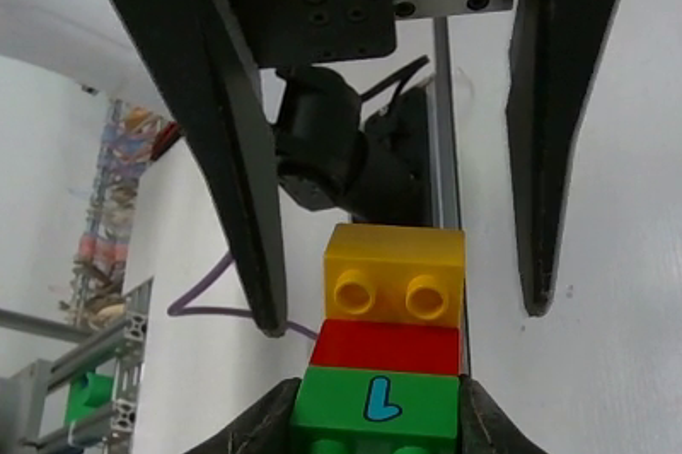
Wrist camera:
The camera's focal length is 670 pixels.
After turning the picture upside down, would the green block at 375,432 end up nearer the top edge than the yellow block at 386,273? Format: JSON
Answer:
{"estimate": "yes"}
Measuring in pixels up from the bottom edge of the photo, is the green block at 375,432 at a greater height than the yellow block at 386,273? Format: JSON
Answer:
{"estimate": "no"}
